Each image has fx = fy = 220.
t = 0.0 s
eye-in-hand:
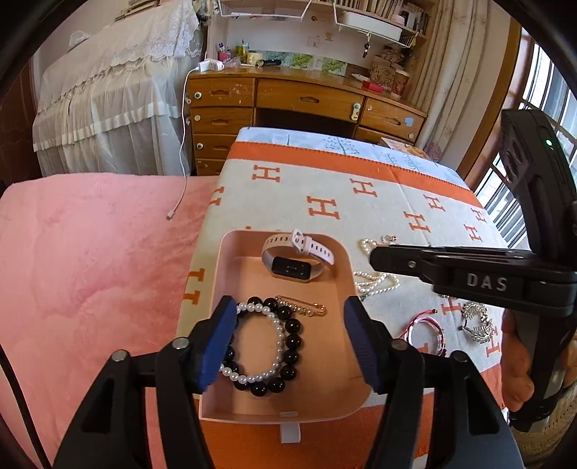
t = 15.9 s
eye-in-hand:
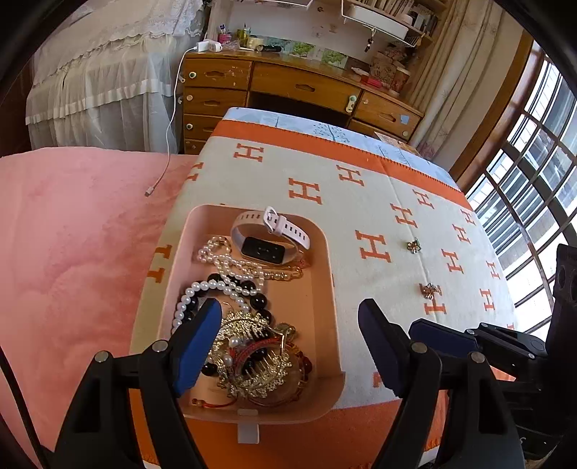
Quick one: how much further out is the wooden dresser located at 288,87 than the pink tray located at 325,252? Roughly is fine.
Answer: Approx. 622 mm.
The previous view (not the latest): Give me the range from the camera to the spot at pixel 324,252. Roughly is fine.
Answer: Approx. 216 mm.
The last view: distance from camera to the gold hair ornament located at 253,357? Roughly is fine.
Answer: Approx. 156 mm.
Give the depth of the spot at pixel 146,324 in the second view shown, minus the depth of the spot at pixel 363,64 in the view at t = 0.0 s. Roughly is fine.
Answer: -865 mm.
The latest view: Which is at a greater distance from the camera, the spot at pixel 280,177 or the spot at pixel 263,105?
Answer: The spot at pixel 263,105.
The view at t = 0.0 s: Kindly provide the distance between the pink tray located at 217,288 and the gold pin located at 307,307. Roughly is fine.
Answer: Approx. 94 mm.
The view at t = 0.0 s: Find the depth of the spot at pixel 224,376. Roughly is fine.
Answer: Approx. 168 mm.
